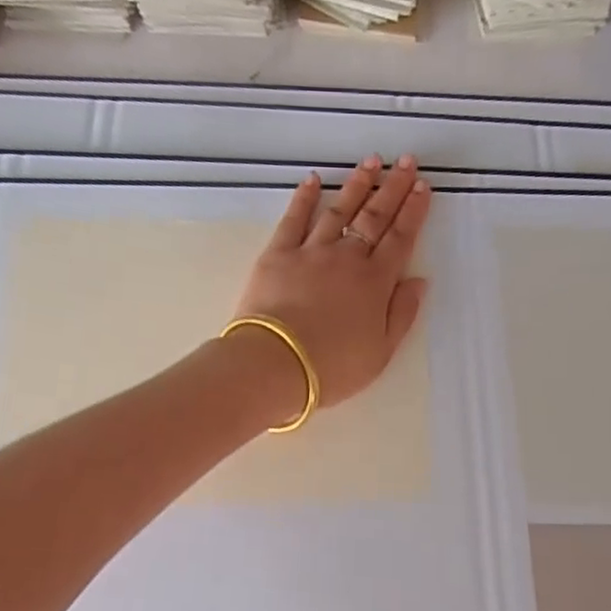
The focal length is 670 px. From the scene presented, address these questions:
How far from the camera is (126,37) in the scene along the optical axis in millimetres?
459

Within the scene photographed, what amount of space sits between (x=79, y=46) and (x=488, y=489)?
0.38 meters

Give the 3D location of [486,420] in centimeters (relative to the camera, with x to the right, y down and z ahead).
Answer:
(9.7, 6.2, 36.0)

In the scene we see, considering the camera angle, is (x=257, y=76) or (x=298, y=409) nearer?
(x=298, y=409)

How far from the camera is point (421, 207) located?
0.39 metres

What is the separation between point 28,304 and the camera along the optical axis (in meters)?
0.35

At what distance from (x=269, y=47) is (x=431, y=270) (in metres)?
0.20

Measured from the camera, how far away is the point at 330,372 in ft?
1.07

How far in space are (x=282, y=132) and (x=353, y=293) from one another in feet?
0.49

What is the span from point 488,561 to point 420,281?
0.15 metres

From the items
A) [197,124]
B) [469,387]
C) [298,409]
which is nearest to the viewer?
[298,409]

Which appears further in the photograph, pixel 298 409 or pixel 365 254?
pixel 365 254

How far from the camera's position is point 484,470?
349mm

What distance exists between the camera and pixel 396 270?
37.3cm

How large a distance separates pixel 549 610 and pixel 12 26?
543mm

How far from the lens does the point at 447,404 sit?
36.0 centimetres

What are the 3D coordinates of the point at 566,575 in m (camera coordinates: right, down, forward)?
(0.182, 0.189, 0.468)

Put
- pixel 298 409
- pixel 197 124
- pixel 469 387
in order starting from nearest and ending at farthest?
pixel 298 409 → pixel 469 387 → pixel 197 124

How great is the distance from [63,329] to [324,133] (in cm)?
20.8

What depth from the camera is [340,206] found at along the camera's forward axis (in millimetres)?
386

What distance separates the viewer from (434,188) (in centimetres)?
40.0

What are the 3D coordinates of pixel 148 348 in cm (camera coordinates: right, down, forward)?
(-9.3, 2.6, 39.4)
